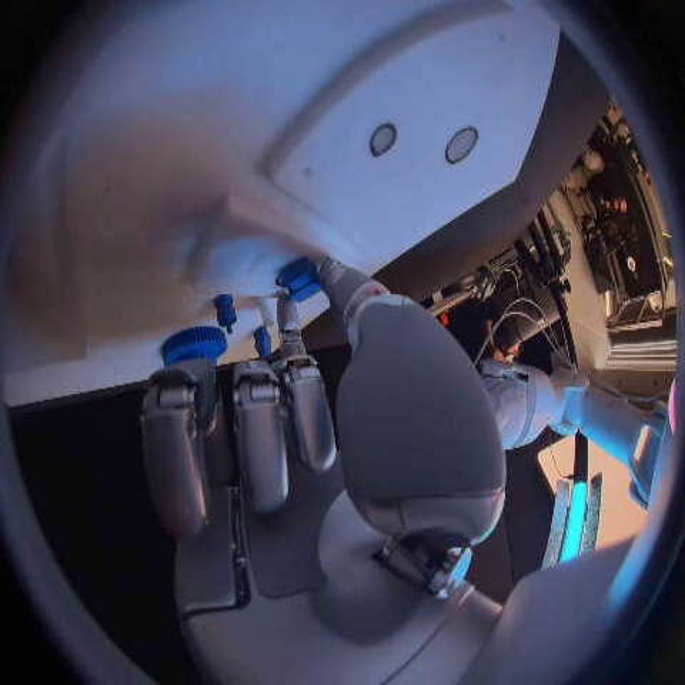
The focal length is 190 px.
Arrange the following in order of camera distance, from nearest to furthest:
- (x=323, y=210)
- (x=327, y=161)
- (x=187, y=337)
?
(x=327, y=161) < (x=323, y=210) < (x=187, y=337)

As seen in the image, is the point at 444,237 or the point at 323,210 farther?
the point at 444,237

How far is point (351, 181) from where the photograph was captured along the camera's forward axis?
76 millimetres

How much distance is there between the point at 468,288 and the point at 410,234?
1408 mm

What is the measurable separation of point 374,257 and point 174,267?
0.146m

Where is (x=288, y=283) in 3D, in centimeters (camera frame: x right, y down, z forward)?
(-3.2, -3.0, 11.7)

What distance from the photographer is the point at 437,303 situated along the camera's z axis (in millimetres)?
1334

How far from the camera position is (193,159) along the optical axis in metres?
0.041

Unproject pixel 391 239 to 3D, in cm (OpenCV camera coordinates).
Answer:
(4.3, -6.6, 14.2)

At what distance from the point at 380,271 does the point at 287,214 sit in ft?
0.464

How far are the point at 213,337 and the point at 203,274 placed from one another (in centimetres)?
7.4

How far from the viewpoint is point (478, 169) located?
0.089 meters

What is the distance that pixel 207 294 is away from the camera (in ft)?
0.343

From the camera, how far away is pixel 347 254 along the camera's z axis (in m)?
0.136

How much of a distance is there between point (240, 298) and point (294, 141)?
0.330 feet

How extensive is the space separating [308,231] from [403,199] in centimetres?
5.9

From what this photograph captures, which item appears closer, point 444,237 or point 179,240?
point 179,240

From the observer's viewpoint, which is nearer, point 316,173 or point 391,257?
point 316,173

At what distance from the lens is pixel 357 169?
70mm

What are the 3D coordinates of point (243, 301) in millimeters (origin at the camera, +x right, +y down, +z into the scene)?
(-72, -25, 133)

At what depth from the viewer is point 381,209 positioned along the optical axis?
0.337 feet

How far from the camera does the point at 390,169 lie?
0.248 feet

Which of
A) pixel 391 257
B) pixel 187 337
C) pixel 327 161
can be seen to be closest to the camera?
pixel 327 161
